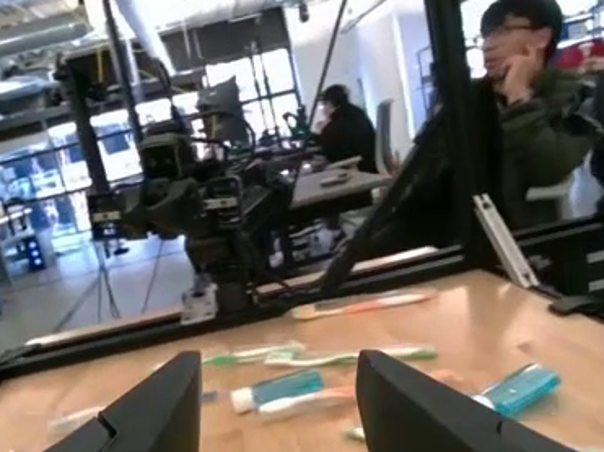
<question>How far ahead of the fingertips is the teal white-capped tube located at 305,382, measured along the gripper's pointing direction in centimetres? Leave out the unit.</question>
<answer>37.6</answer>
<question>Give me the in-plane correction for aiming the gripper at the teal white-capped tube located at 305,382. (in centimetres)</question>
<answer>right by 6.9; down by 23.2</answer>
